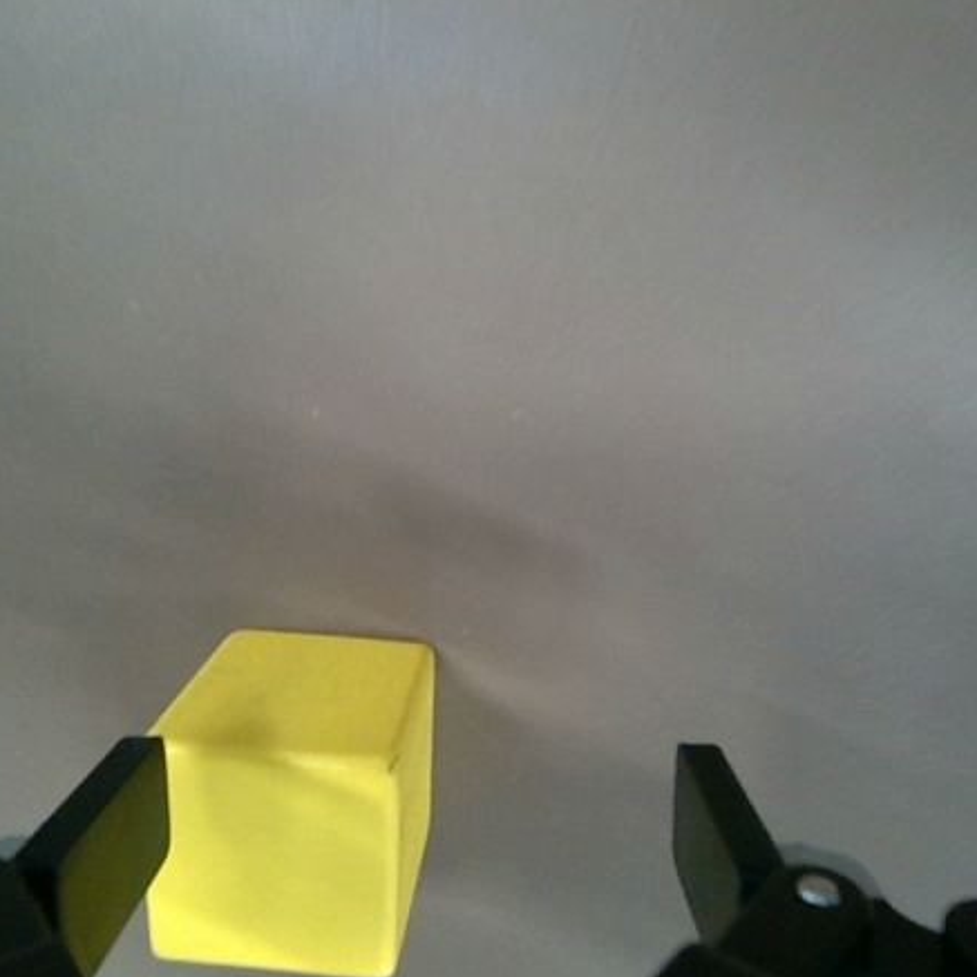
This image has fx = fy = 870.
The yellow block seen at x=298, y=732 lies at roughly 16.1cm from the camera.
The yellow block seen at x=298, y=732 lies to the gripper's left.
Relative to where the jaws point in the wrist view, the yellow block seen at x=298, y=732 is 0.7cm up.
